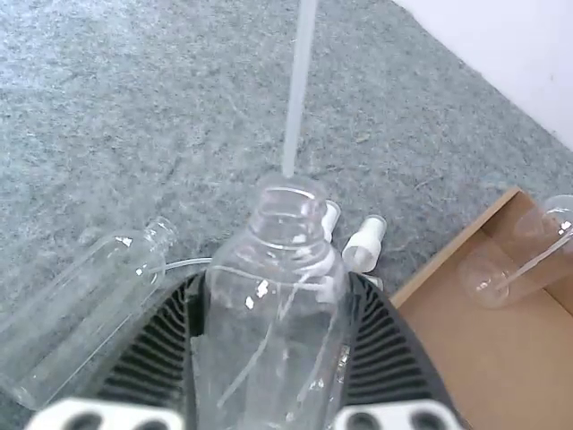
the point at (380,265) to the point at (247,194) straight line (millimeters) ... 112
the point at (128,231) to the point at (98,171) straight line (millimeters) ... 55
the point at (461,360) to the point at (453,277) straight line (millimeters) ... 63
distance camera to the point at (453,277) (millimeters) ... 315
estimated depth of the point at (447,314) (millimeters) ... 298
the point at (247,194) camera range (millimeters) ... 301
